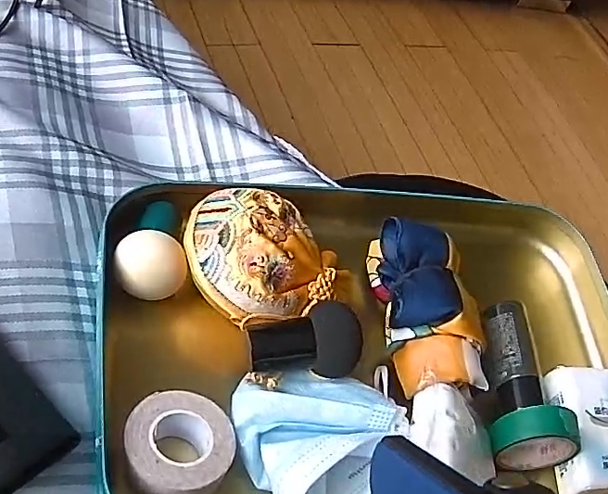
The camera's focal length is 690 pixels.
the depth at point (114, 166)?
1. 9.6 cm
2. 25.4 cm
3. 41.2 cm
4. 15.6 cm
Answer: 3
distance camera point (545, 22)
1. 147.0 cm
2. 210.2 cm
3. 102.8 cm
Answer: 1
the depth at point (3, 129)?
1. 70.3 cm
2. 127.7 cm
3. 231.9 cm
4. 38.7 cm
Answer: 4
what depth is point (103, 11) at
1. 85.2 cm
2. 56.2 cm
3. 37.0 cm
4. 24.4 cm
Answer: 2
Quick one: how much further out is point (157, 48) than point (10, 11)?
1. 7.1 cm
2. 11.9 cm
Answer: 2
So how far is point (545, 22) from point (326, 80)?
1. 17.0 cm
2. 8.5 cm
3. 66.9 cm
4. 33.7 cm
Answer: 3
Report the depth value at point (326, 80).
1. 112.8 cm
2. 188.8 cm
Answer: 1
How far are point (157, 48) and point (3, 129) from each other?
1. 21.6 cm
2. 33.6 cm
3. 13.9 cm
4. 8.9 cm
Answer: 1
